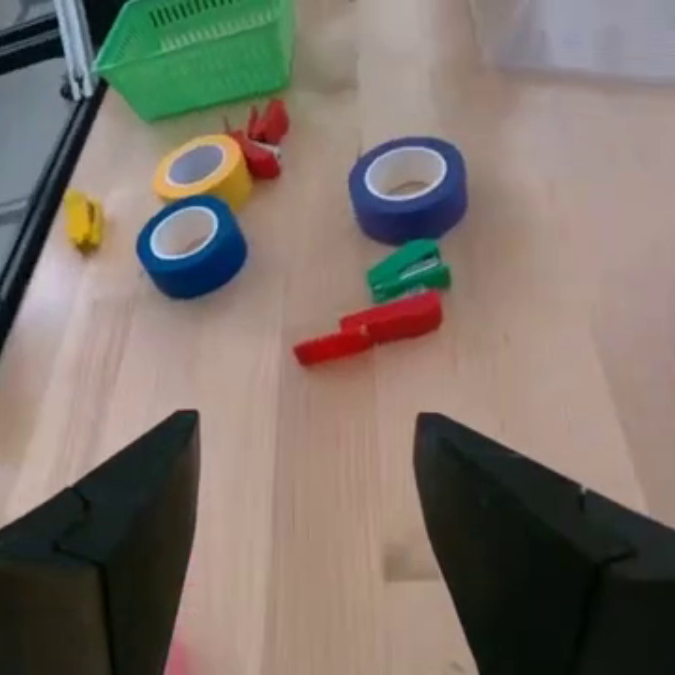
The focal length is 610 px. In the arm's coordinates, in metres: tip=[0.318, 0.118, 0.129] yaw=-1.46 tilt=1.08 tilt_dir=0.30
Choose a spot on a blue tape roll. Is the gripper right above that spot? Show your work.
Blue tape roll: pixel (419, 165)
Where the gripper would land: (421, 629)
Error right in the image: about 0.040 m
Error up in the image: about 0.221 m
Image right, in the arm's axes = (cos(yaw), sin(yaw)) = (cos(-1.46), sin(-1.46)) = (0.111, -0.994)
Image up, in the arm's axes = (-sin(yaw), cos(yaw)) = (0.994, 0.111)
Move = error right * image right + error up * image up = 0.040 * (0.111, -0.994) + 0.221 * (0.994, 0.111) = (0.224, -0.015) m
New position = tip + move = (0.318, 0.118) + (0.224, -0.015) = (0.542, 0.103) m
Distance to move = sqrt(0.224^2 + (-0.015)^2) = 0.225 m
Lined up (within 0.02 m)? 0.225 >= 0.02, so no
